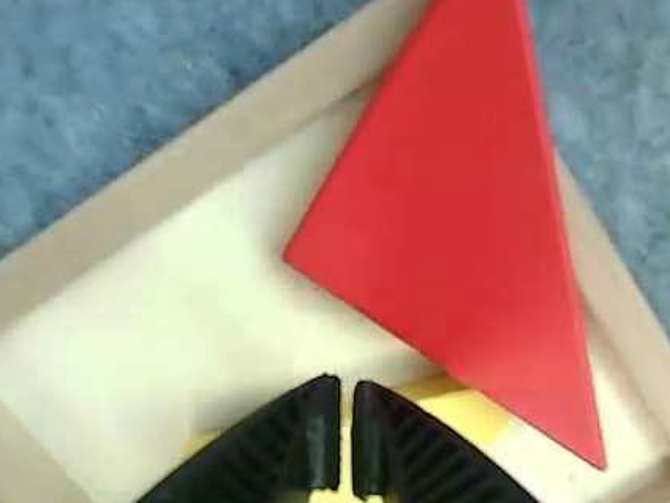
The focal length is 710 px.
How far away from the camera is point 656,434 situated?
0.14m

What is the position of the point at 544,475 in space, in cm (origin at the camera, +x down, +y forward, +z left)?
(4.5, 14.1, -4.2)

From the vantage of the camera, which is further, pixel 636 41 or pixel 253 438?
pixel 636 41

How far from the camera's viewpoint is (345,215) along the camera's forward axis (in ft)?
0.39

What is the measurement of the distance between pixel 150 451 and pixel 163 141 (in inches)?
2.31

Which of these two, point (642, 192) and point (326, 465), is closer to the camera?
point (326, 465)

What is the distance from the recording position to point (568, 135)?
0.13 metres

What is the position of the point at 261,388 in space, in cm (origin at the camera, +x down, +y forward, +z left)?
(2.6, 13.7, 1.4)

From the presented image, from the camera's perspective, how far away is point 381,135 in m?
0.12

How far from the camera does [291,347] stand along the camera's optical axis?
13.5cm

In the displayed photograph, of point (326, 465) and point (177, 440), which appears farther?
point (177, 440)

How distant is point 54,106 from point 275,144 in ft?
0.13

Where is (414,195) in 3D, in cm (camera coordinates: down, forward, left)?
(-0.9, 11.6, -1.3)

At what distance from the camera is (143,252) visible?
130 millimetres

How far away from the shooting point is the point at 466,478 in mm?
96

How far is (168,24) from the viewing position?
12.5cm

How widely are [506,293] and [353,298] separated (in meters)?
0.03

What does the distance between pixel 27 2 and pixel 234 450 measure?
0.08 meters

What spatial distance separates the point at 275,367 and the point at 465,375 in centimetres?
3.7

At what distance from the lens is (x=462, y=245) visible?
11.6 cm
